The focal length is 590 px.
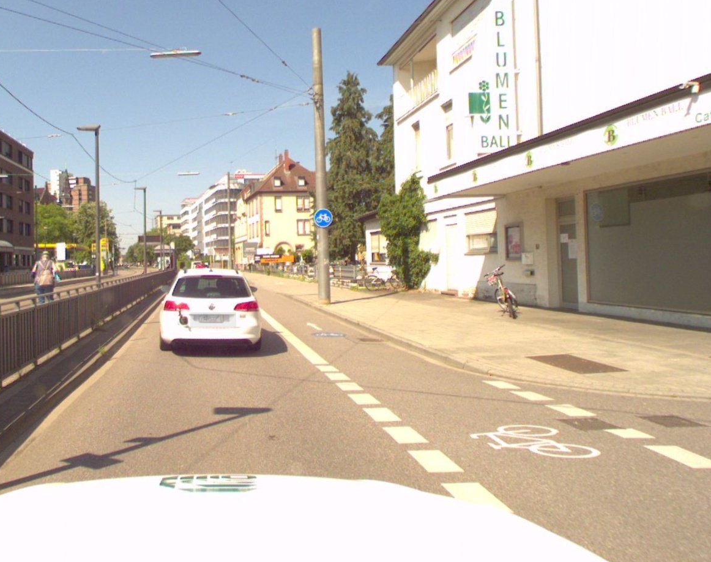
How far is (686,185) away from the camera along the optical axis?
17550 millimetres

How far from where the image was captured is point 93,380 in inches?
293

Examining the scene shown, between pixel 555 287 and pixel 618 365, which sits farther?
pixel 555 287

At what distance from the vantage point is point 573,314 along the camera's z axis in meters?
14.9

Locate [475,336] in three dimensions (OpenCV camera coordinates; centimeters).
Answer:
(202, 99, 1206)

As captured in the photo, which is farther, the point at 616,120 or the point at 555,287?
the point at 555,287

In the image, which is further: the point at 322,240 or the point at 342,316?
the point at 322,240

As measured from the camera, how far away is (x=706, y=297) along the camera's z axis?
12213mm

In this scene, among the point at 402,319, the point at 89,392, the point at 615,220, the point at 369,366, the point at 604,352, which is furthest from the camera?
the point at 402,319

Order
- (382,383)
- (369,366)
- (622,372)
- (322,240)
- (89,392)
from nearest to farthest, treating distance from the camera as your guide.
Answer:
1. (89,392)
2. (382,383)
3. (622,372)
4. (369,366)
5. (322,240)

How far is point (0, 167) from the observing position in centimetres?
6023

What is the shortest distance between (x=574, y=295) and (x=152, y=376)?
36.2ft

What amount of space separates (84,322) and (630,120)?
9692 millimetres

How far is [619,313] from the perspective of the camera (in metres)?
14.3

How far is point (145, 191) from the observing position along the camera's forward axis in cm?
2494

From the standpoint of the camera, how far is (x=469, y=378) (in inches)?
325

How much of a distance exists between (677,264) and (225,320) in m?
8.57

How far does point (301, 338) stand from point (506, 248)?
8.14 meters

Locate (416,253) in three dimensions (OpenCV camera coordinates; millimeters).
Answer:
(2108, -1080, 24827)

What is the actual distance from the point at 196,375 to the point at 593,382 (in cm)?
494

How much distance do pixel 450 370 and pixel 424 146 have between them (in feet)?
53.8

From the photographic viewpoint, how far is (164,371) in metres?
8.38

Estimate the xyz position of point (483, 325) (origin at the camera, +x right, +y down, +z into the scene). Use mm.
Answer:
(2437, 899, 13570)
